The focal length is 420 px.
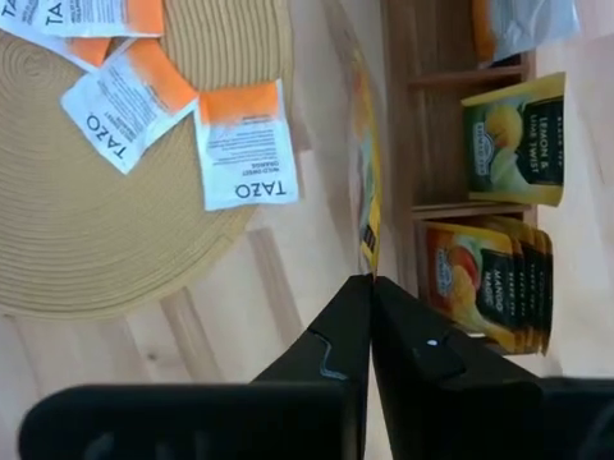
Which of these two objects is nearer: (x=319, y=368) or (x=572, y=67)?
(x=319, y=368)

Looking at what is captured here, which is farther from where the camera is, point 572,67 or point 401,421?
point 572,67

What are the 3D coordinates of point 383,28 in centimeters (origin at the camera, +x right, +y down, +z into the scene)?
(4.9, -13.0, 26.6)

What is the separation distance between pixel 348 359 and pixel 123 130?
27.8 cm

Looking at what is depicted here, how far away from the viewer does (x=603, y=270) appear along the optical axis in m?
0.275

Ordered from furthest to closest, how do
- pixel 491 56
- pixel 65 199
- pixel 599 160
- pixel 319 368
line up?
pixel 65 199
pixel 599 160
pixel 491 56
pixel 319 368

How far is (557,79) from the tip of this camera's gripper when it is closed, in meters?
0.158

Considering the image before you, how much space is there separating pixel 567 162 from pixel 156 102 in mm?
277

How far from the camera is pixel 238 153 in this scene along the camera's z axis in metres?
0.284

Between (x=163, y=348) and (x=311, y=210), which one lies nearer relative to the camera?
(x=311, y=210)

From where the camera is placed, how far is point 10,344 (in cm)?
34.3

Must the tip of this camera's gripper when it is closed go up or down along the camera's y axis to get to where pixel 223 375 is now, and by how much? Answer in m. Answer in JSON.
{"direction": "down", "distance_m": 0.093}

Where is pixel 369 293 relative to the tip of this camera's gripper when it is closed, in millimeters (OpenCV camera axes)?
(-4, -4, -14)

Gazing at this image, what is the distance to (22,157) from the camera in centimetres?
31.1

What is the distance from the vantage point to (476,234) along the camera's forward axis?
0.746 ft

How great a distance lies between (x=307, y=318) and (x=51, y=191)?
20.7 cm

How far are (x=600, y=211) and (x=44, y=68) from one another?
0.393 metres

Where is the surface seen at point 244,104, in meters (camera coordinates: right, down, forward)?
(-0.040, -0.083, 0.278)

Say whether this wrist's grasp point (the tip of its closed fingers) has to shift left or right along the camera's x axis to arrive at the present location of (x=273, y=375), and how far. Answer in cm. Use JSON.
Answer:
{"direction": "left", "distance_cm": 2.3}

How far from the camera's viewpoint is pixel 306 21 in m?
0.272

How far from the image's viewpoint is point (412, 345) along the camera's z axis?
0.230 feet

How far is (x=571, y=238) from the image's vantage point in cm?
27.4

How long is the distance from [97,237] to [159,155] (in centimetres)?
7.8

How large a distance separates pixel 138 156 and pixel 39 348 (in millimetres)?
177

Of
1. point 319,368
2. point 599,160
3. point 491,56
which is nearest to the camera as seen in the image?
point 319,368

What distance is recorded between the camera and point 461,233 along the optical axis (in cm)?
24.0

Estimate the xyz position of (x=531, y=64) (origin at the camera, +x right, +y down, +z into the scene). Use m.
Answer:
(0.118, -0.087, 0.211)
